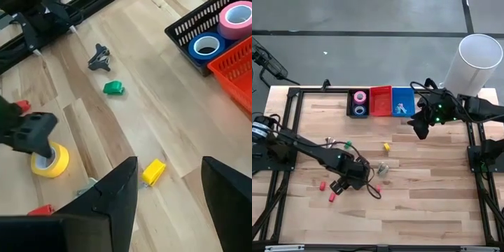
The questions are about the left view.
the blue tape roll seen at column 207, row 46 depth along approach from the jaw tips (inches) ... 13.5
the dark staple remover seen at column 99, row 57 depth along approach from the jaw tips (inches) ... 15.7
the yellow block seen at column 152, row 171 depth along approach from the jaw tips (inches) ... 7.6
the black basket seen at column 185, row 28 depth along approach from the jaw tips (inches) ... 14.0
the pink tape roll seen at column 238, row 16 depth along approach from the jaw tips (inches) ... 13.0
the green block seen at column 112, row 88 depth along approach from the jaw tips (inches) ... 12.9
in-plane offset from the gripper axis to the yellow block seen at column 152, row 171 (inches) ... left: 0.3 / down: 4.9
